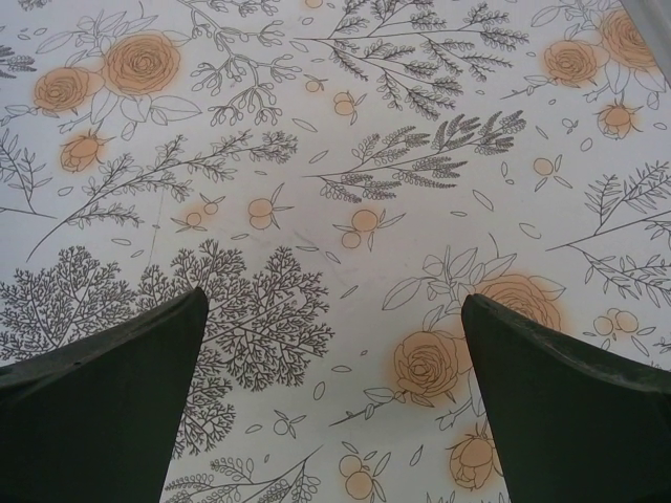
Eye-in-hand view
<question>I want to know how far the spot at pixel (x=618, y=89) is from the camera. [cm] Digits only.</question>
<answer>20.6</answer>
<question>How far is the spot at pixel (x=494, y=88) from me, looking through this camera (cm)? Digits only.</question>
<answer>20.6</answer>
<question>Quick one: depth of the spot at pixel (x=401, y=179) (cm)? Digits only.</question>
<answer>19.1</answer>
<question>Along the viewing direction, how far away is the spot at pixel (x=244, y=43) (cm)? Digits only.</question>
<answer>21.3</answer>
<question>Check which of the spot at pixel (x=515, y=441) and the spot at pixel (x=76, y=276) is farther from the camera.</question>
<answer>spot at pixel (x=76, y=276)</answer>
